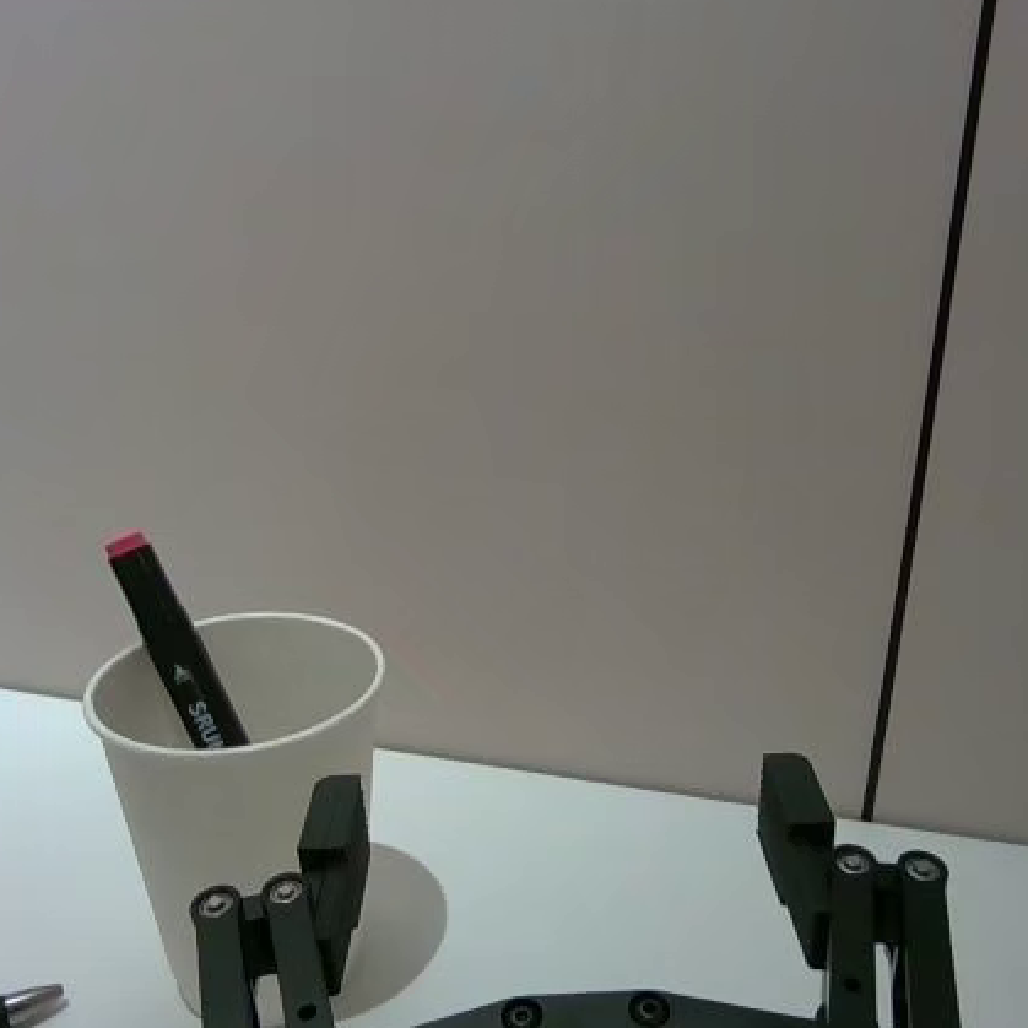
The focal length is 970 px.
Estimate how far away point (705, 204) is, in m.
0.349
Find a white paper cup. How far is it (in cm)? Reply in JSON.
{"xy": [212, 815], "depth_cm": 27.2}
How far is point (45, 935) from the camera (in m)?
0.356
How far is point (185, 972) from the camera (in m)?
0.312
